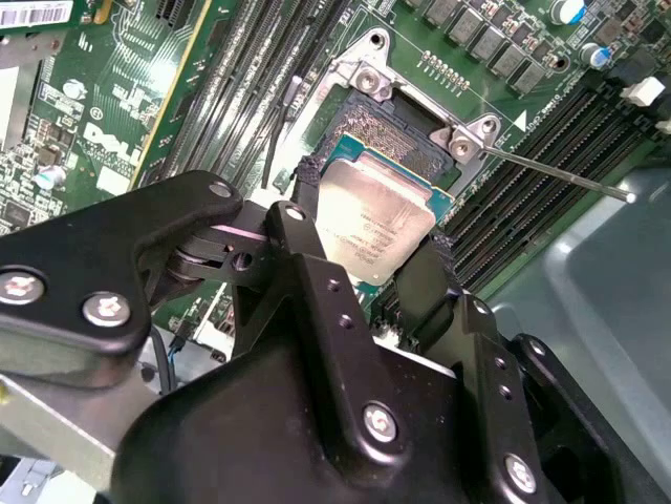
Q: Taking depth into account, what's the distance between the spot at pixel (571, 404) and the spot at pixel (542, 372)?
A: 1.1 centimetres
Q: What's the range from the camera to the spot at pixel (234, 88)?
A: 16.3 centimetres
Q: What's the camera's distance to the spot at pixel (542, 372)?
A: 10.5 centimetres
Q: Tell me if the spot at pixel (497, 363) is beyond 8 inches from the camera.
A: no
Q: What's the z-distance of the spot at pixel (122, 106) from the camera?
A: 17.2 centimetres
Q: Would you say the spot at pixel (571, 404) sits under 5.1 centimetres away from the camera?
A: no
